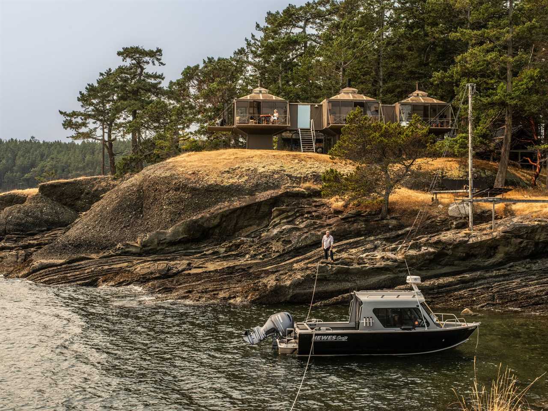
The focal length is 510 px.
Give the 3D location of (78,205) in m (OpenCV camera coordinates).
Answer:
(-23.40, -0.03, 60.72)

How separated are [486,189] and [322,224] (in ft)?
51.3

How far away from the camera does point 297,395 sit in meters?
18.8

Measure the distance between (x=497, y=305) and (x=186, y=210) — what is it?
1065 inches

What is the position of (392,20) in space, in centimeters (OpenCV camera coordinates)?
(1655, -2579, 7062)

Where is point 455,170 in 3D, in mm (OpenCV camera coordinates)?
(19075, -3707, 53219)

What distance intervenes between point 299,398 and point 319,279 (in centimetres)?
1599

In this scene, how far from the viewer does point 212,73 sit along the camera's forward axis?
224 ft

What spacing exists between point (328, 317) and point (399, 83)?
47.8 metres

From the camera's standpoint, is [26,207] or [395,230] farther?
[26,207]

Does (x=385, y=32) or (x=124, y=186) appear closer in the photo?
(x=124, y=186)

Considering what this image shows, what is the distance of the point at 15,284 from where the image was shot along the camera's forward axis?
39969 mm

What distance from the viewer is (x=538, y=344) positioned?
980 inches

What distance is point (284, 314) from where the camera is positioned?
2525cm

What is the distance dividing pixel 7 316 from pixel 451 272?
29113 mm

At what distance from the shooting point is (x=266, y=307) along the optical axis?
33.3m

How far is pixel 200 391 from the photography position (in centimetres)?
1975

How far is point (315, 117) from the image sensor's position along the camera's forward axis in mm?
62125

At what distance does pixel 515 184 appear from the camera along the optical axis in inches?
2040

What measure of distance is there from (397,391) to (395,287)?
15654 mm

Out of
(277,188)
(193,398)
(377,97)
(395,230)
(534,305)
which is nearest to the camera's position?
(193,398)

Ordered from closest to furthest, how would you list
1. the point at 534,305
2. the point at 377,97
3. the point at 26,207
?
the point at 534,305 < the point at 26,207 < the point at 377,97
